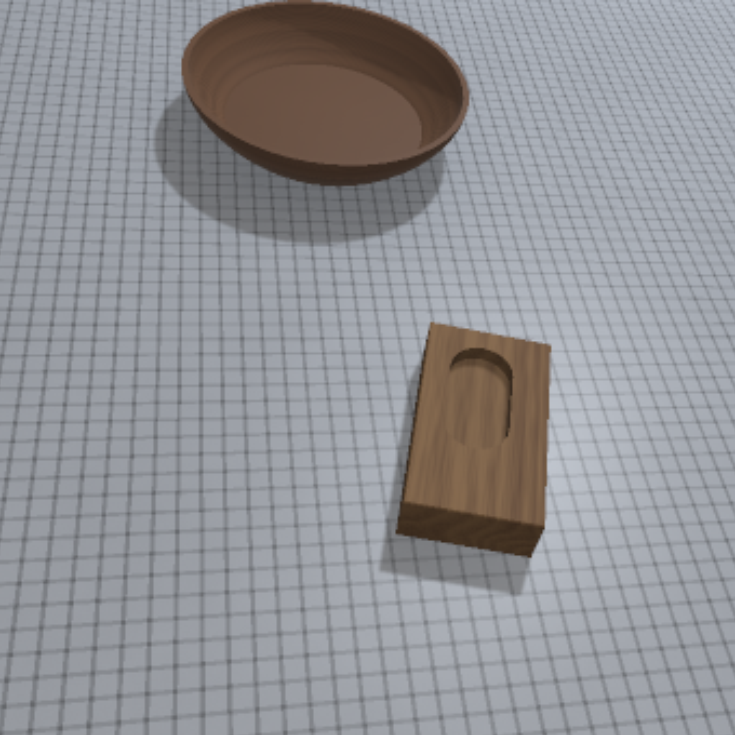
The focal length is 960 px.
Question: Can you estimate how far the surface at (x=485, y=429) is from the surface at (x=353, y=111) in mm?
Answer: 216

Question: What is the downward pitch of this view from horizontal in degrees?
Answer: 49

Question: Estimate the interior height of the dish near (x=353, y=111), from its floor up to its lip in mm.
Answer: 25

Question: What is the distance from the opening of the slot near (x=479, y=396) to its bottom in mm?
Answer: 6

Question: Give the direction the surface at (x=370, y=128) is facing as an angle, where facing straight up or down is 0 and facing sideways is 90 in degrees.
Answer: 0

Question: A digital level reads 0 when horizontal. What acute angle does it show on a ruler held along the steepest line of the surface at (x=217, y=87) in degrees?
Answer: 46

